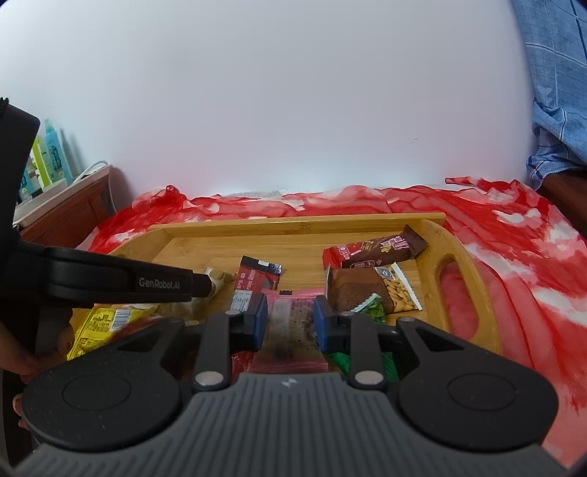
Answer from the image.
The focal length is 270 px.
Please tell me the depth of pixel (152, 89) as seen from the camera. I need it in centimeters.
Answer: 47.8 cm
Please tell me the depth of pixel (168, 204) as seen from the camera. I need it in centimeters.
Answer: 56.1 cm
Please tell me the depth of pixel (449, 161) as seen from the camera. I need it in centimeters.
Answer: 44.3 cm
Please tell me the depth of pixel (120, 285) as seen from the camera. I need it in centimeters.
Answer: 9.3 cm
Please tell me the depth of pixel (115, 72) as seen from the camera. I need it in centimeters.
Answer: 46.2 cm
Please tell me the depth of pixel (435, 323) as seen from the camera. I need it in centimeters.
Answer: 16.3 cm
For this image, determine the depth of pixel (211, 50). I need it in centimeters.
Answer: 42.2 cm
